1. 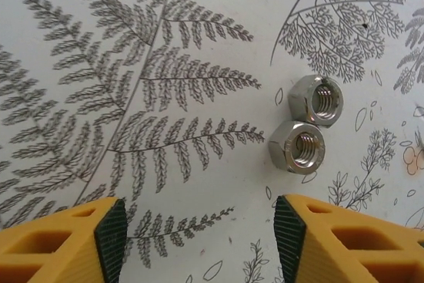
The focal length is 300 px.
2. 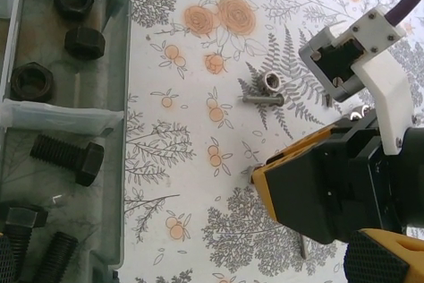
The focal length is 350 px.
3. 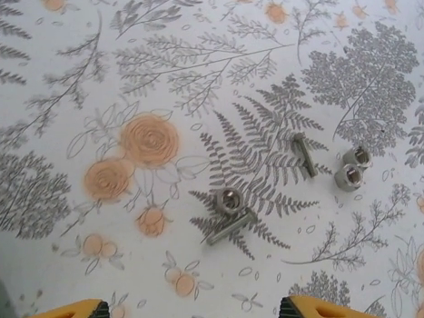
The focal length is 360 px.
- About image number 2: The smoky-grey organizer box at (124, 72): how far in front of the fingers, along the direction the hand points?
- ~130 mm.
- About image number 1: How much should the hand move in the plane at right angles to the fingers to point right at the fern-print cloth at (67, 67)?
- Left: 41 mm, up: 41 mm.
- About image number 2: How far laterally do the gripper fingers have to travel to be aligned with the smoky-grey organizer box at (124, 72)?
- Left: 32 mm.
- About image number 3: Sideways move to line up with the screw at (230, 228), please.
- Right: 25 mm.
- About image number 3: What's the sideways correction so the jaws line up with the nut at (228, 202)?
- Right: 25 mm.
